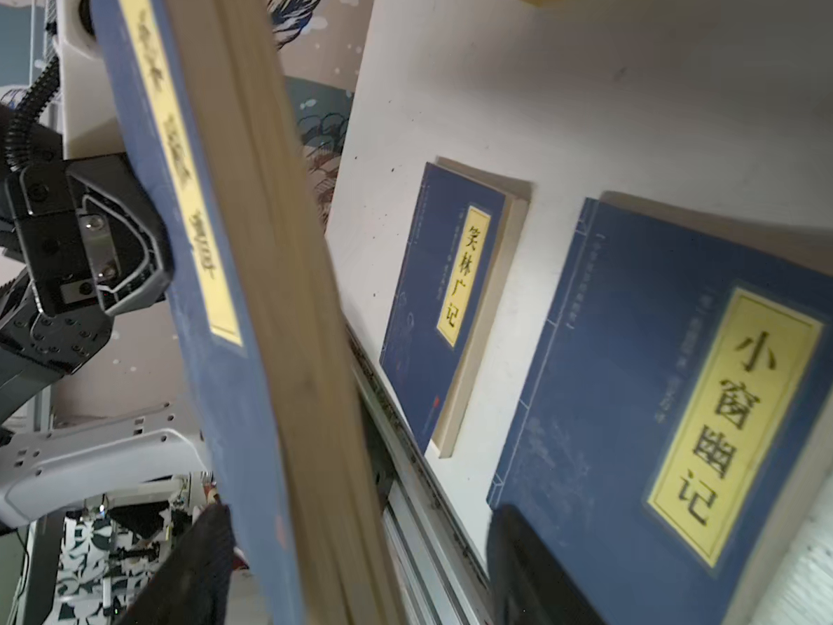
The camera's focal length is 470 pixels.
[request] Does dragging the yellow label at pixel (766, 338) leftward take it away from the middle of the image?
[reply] No.
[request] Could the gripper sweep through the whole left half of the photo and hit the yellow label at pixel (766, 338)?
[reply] No.
